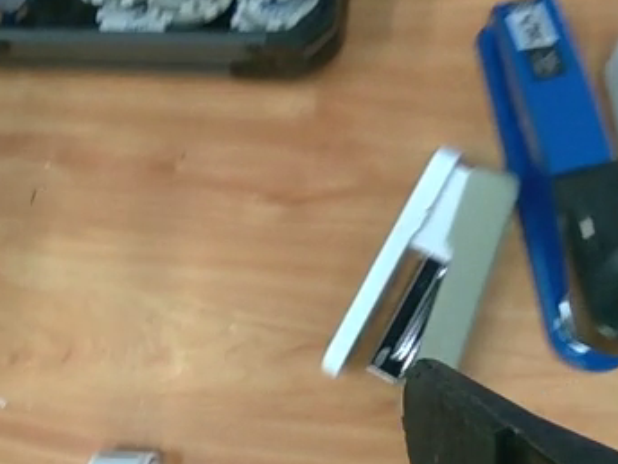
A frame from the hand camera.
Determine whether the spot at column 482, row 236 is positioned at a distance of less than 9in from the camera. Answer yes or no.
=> no
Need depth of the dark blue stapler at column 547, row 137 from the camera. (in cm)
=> ~29.9cm
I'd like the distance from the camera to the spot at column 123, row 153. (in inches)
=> ~14.6in
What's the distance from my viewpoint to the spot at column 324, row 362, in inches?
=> ~13.4in
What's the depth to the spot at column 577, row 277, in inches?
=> ~11.1in
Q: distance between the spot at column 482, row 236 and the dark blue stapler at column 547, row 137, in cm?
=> ~4.4cm
